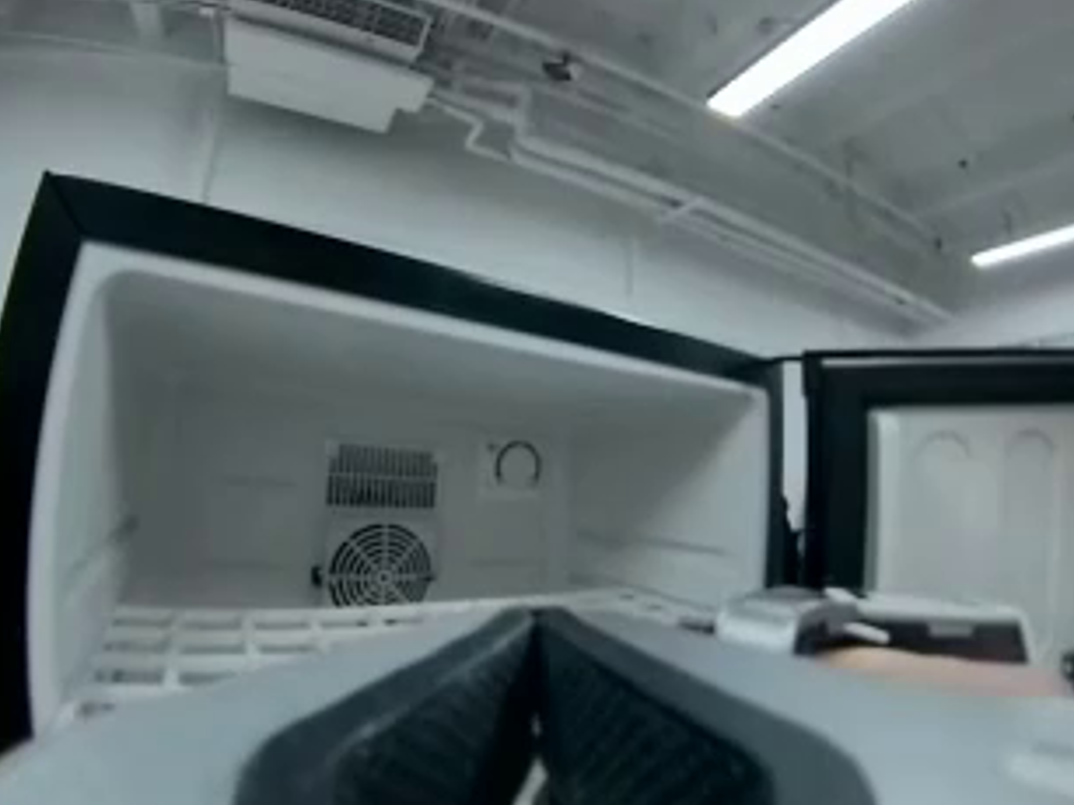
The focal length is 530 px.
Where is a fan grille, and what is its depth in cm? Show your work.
Pixel: (379, 561)
Opposite edges: (330, 563), (432, 563)
Apparent size = 432 − 330 = 102 px
Real size ≈ 7.9 cm
Distance = focal length × real size ÷ apparent size = 530 × 7.9 ÷ 102 = 41.0 cm
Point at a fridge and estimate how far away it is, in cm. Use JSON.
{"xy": [264, 446], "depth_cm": 35.9}
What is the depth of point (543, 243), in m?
3.218
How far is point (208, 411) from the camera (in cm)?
34.1
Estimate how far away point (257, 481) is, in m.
0.352
